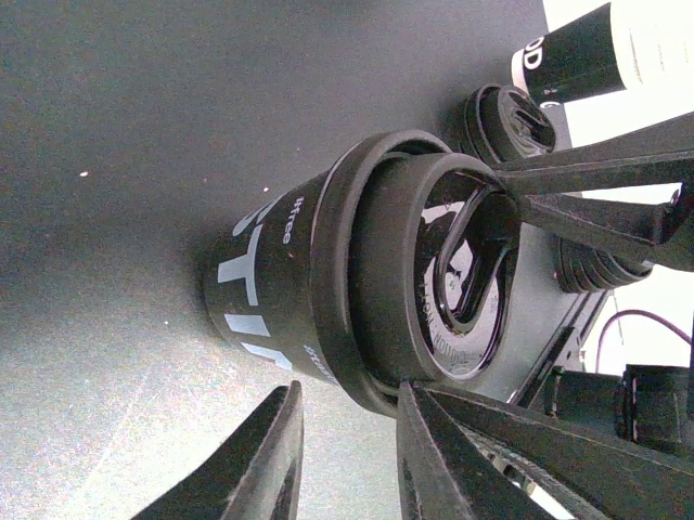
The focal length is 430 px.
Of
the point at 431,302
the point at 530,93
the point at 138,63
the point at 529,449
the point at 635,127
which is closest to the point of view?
the point at 529,449

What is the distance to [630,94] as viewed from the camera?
0.541 m

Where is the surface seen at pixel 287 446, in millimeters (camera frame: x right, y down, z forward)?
(-11, 33, 76)

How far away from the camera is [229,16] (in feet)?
0.653

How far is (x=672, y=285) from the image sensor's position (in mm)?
596

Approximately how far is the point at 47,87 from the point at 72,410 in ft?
0.366

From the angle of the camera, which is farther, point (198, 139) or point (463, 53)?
point (463, 53)

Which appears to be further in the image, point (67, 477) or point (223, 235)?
point (223, 235)

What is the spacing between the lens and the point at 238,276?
5.62 inches

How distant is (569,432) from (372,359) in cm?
4.6

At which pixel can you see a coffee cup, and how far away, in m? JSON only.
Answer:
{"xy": [271, 286], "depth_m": 0.122}

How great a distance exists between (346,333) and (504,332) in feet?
0.224

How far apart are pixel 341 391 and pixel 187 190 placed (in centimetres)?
13.1

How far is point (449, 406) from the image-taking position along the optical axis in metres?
0.102

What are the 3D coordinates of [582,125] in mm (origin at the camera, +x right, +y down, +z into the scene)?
(321, -189, 577)

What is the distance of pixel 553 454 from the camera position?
85mm

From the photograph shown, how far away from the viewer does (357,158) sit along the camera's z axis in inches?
4.22

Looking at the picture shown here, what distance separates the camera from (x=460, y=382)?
0.391 ft
